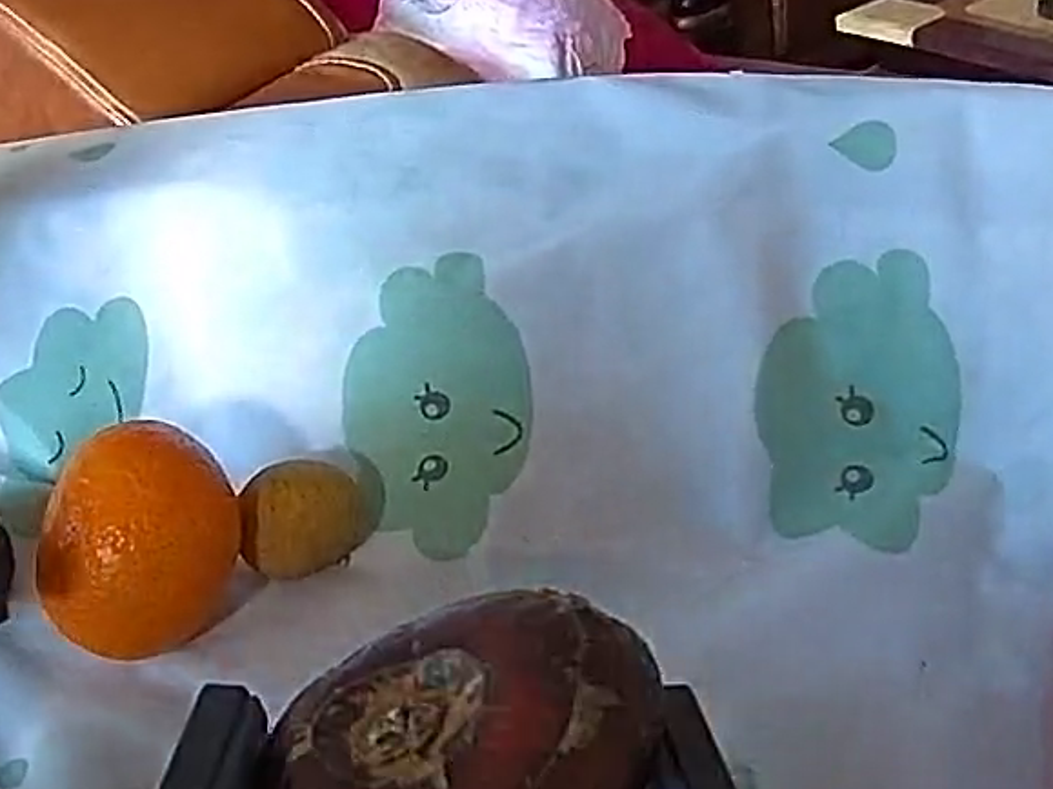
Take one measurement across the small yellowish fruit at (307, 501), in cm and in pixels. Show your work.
True size ≈ 2.4 cm
Endpoints: (306, 456), (311, 574)
Apparent size = sqrt((311 - 306)^2 + (574 - 456)^2) = 118 px
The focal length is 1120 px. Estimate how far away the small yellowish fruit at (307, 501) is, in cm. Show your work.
Depth = focal length * true size / apparent size = 1120 * 2.4 / 118 = 22.8 cm
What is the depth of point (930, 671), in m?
0.181
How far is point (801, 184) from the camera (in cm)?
22.2
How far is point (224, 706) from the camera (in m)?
0.105
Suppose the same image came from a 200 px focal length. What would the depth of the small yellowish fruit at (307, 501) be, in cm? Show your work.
Depth = focal length * true size / apparent size = 200 * 2.4 / 118 = 4.1 cm
